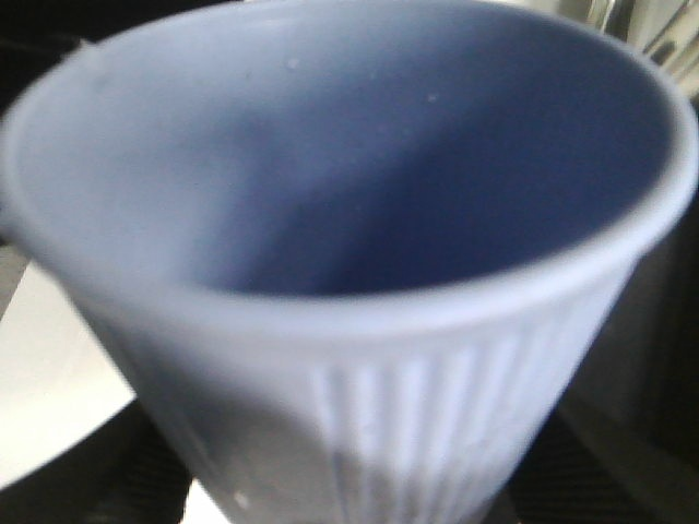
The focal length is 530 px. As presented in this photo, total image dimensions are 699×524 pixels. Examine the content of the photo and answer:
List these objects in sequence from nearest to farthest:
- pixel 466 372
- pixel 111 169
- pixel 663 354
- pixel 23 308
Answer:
pixel 466 372, pixel 111 169, pixel 663 354, pixel 23 308

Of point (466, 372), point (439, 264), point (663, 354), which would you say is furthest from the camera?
point (663, 354)

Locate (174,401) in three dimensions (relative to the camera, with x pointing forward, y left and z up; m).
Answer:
(0.060, 0.020, -0.017)

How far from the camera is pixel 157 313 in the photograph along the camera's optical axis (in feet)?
0.147

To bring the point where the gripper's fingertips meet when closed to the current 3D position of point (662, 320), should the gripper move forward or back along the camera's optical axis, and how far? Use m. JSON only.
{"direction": "forward", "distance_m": 0.230}

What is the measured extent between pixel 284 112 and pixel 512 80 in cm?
4.2

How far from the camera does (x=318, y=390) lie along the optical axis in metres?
0.050

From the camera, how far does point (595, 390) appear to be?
0.340 m

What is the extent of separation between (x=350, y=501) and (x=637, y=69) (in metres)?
0.067

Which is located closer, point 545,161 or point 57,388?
point 545,161

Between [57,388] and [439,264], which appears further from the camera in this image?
[57,388]

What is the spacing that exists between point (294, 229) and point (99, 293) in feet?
0.241

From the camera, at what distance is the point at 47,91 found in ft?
0.236

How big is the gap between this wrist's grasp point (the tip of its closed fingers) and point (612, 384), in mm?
283

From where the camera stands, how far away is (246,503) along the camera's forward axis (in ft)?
0.251

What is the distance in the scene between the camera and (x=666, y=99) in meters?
0.064

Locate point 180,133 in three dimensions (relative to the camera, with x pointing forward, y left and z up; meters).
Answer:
(0.092, 0.030, 0.020)

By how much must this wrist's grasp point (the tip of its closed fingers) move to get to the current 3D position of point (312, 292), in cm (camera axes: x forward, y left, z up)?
(1.1, 1.0, 2.2)

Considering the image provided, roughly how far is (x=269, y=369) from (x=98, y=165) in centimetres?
4.9

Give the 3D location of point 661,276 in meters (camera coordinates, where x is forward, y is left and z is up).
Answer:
(0.352, -0.201, -0.017)

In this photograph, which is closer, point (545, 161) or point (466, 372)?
point (466, 372)

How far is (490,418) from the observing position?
0.063 meters

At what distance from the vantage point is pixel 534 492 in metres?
0.095

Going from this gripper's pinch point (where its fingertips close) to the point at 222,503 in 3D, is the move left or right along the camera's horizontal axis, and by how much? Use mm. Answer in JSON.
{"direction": "left", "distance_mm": 21}

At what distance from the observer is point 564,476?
8.4 centimetres

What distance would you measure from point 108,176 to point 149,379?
0.036 meters

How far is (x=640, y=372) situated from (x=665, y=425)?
33mm
